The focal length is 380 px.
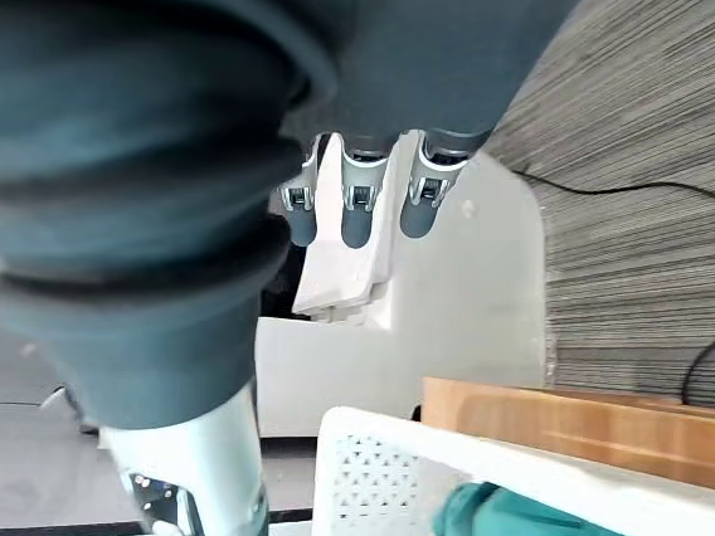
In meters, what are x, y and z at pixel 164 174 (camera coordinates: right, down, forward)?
(-0.023, -0.011, 0.045)

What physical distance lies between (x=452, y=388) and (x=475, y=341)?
288 millimetres

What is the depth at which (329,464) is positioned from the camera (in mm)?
262

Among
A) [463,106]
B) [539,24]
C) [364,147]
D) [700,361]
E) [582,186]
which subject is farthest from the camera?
[582,186]

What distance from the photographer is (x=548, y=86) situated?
0.807 meters

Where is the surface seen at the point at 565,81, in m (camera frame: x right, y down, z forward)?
(0.412, -0.370, 0.772)

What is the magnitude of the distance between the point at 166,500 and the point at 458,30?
90 millimetres

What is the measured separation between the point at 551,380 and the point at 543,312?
0.125 metres

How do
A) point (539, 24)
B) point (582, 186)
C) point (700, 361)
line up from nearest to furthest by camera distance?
point (539, 24) → point (700, 361) → point (582, 186)

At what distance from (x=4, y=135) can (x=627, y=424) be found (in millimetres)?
328

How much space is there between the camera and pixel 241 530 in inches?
2.63

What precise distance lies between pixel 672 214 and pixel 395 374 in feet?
1.552

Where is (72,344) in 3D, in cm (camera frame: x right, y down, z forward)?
(-3.6, 1.0, 4.8)

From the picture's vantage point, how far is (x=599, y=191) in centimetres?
67.8

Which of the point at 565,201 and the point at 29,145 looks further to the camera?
the point at 565,201

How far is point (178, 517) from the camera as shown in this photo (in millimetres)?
60

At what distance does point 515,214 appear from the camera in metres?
0.724

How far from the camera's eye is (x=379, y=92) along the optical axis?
73mm

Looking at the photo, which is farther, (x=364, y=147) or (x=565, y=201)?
(x=565, y=201)

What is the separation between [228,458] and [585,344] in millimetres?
734

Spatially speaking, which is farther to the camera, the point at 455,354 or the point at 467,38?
the point at 455,354

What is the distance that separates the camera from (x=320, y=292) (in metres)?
0.668

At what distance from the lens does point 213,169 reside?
0.162ft
